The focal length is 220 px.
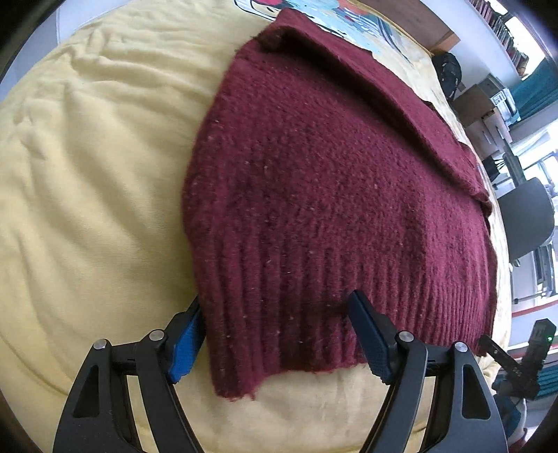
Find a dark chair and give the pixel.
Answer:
[527, 216]

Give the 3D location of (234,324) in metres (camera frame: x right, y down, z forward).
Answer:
(-0.023, 0.046, 0.100)

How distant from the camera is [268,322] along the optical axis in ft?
0.365

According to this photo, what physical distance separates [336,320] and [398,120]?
22.3 cm

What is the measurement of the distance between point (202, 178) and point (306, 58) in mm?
192

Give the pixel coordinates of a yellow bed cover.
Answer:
(87, 174)

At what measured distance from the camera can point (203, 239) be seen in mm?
106

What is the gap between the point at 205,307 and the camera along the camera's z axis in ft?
0.321

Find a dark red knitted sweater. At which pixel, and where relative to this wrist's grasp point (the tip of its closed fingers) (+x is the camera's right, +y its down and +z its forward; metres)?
(331, 181), offset (0.035, -0.070, 0.010)

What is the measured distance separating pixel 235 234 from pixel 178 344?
6.4 cm

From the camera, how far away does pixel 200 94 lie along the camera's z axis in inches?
5.54

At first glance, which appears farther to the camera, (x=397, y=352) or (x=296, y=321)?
(x=296, y=321)

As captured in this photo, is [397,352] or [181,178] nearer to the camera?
[397,352]

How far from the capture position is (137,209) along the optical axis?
0.104m

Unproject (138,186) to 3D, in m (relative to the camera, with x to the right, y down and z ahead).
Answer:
(-0.086, -0.029, 0.107)

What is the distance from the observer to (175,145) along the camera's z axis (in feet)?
0.408

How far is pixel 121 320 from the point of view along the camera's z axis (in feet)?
0.282

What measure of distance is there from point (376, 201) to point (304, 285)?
0.289 ft

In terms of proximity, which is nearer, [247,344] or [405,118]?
[247,344]

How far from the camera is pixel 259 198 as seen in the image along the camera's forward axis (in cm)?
12.2
